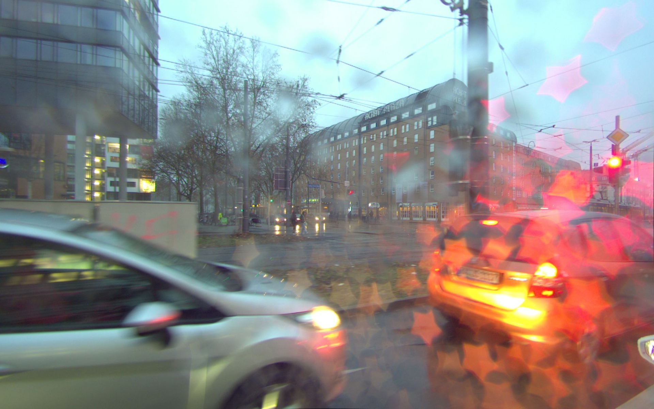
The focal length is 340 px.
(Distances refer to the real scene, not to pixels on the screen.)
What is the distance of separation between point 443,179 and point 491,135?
1.31 metres

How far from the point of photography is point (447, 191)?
287 inches

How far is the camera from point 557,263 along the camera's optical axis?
3073 millimetres

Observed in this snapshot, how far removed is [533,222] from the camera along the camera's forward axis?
3347 millimetres

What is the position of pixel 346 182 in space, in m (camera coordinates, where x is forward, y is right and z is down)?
(22.35, 1.12, -1.57)

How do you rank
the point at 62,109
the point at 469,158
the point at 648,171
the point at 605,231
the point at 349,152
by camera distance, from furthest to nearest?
1. the point at 62,109
2. the point at 349,152
3. the point at 648,171
4. the point at 469,158
5. the point at 605,231

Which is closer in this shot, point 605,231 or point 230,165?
point 605,231

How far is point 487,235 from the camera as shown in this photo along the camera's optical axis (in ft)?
13.3

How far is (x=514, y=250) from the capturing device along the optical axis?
12.1ft

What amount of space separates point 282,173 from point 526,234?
37271 millimetres

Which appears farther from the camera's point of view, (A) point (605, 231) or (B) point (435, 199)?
(B) point (435, 199)

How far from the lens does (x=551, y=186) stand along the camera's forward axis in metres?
12.2

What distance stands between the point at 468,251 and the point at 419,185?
2633 inches

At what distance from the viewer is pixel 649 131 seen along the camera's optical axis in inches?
416

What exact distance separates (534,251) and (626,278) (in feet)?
4.27

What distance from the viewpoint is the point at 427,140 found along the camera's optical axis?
2857 inches

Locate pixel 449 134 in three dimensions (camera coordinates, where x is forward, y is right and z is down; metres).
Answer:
(7.33, 2.62, -1.53)

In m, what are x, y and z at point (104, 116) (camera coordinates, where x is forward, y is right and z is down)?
(32.05, -21.56, -8.31)

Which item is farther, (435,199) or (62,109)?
(62,109)

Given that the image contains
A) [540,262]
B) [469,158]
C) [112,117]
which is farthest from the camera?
[112,117]

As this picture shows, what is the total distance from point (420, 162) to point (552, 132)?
207 ft

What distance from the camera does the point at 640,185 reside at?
35.2 feet

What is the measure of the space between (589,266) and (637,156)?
10.7 m
